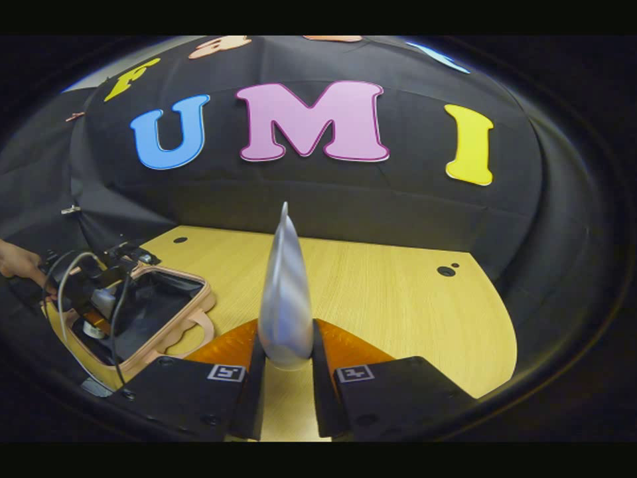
foreground pick, the spot at pixel (382,370) vs the spot at pixel (154,356) - the spot at pixel (382,370)
the spot at pixel (318,341) range from camera - 106mm
the spot at pixel (372,317) z-depth - 341mm
distance from the spot at pixel (318,341) to the spot at pixel (382,370) - 51mm
distance from the spot at pixel (237,205) to the spot at pixel (154,356) - 554mm
